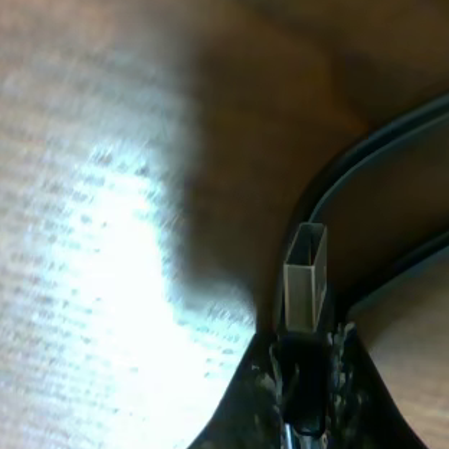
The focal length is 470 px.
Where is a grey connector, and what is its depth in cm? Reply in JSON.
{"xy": [307, 256], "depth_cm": 7.9}
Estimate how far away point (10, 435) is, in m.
0.106
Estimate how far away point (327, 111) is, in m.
0.079
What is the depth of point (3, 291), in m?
0.092
